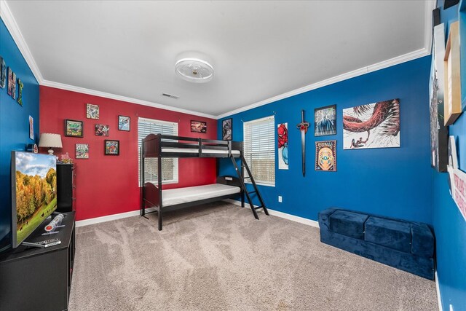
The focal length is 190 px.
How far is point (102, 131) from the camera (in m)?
3.490
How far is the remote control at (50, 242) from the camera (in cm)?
147.5
